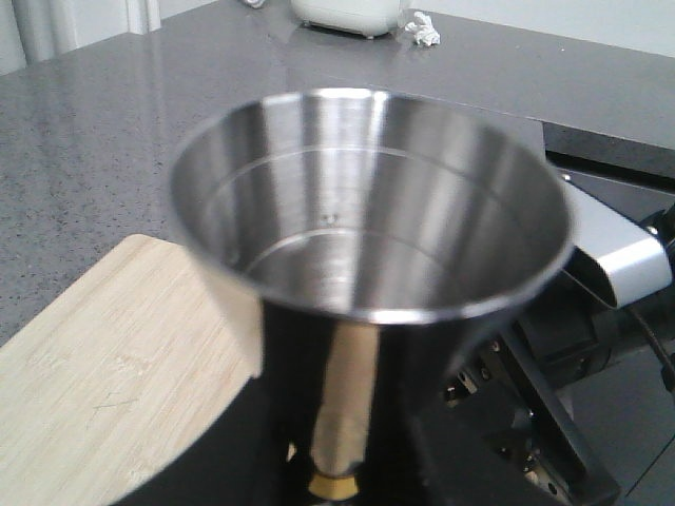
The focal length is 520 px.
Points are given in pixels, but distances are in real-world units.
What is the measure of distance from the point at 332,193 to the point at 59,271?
0.999 feet

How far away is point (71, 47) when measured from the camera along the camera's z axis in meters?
0.714

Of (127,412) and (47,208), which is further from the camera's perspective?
(47,208)

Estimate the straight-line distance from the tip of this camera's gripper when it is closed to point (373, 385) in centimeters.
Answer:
5.5

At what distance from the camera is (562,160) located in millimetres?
737

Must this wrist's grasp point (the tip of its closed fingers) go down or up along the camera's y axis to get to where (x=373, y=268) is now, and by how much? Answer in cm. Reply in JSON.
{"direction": "up", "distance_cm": 2.4}

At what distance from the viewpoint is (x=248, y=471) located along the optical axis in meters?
0.067

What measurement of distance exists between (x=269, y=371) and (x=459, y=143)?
0.060 m

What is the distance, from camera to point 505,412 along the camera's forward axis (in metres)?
0.203

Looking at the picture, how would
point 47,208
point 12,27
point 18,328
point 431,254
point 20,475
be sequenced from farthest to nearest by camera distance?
point 12,27
point 47,208
point 18,328
point 20,475
point 431,254

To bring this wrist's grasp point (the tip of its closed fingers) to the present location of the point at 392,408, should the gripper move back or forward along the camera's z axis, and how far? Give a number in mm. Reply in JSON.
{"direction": "back", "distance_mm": 47}

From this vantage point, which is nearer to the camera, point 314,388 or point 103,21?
point 314,388

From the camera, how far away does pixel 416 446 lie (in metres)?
0.071

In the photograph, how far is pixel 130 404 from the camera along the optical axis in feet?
0.849

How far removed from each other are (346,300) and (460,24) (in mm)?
1153

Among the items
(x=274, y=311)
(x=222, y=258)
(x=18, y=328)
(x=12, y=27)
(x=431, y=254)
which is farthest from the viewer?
(x=12, y=27)

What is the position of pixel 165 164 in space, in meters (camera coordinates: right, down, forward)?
(-0.162, -0.063, 0.489)

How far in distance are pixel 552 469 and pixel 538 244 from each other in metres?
0.153

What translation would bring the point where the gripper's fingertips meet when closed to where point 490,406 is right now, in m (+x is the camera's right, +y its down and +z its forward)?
(0.061, 0.036, 0.090)

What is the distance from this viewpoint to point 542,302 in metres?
0.248

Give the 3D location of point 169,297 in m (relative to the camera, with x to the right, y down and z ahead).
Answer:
(-0.105, 0.041, 0.323)

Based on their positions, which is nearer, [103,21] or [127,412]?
[127,412]

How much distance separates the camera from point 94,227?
0.400 m

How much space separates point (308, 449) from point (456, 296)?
0.054 meters

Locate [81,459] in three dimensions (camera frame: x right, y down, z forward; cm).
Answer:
(-11.4, 10.1, 23.3)

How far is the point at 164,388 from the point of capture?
26.9 cm

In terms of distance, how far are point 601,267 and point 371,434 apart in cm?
15.6
